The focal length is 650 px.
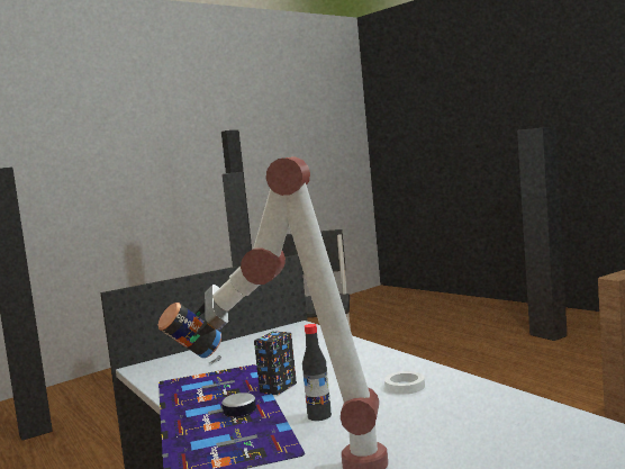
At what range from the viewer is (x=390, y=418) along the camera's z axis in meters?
1.56

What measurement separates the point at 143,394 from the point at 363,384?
0.87 m

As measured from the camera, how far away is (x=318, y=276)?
1.27 meters

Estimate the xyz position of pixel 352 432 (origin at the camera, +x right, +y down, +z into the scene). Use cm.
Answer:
(7.9, 39.3, 129.4)

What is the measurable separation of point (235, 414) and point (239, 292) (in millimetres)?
476

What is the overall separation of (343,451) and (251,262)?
435 mm

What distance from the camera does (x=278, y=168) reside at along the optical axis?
4.086ft

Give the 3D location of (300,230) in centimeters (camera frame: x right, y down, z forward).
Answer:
(-2.3, -0.8, 126.6)

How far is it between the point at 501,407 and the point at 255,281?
2.305 feet

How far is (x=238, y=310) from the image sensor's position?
2.39m

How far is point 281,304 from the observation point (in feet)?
8.16

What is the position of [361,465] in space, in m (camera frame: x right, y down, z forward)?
(0.097, 0.457, 1.291)

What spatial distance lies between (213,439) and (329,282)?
0.54 meters

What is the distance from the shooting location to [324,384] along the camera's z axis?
1.58 meters

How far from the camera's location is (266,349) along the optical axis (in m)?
1.77

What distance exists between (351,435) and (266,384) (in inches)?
20.36

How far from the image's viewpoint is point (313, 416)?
1591mm

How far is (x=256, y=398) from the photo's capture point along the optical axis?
69.73 inches
